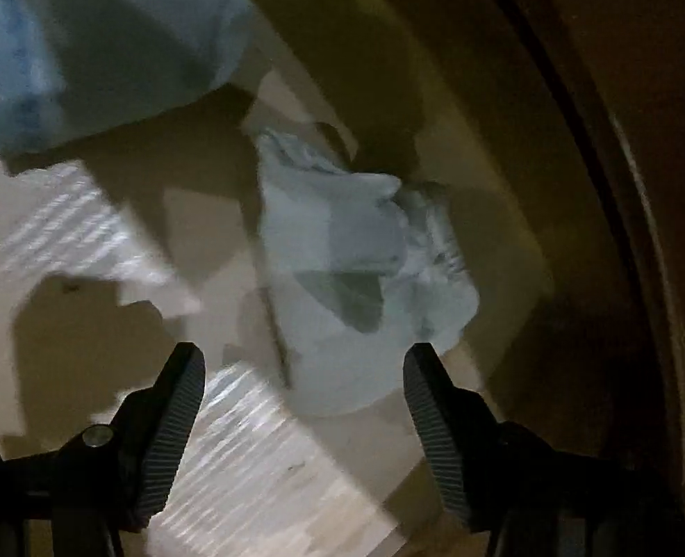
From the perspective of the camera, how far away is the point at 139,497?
67 millimetres

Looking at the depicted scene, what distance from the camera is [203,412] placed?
14.7cm

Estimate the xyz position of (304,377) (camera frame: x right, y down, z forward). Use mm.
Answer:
(-15, 40, 168)

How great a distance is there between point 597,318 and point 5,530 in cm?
30.9

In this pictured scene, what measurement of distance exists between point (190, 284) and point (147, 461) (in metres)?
0.08

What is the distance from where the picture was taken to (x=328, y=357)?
17.1 cm

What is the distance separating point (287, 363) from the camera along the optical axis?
0.16 meters

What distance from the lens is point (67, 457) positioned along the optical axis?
6.6 centimetres

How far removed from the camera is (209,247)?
0.488 ft

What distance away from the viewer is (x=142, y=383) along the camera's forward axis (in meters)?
0.14

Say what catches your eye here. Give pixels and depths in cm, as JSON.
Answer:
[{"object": "shiny liner", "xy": [239, 500], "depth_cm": 15.3}]

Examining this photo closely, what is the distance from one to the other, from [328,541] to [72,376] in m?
0.13

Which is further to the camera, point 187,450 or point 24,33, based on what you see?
point 187,450

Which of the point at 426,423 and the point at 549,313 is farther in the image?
the point at 549,313

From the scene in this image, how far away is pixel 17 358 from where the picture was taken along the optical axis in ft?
0.37

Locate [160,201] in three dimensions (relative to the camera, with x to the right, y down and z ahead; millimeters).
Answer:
(-64, -27, 139)

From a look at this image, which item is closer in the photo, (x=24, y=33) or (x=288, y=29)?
(x=24, y=33)

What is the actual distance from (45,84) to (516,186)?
9.13 inches
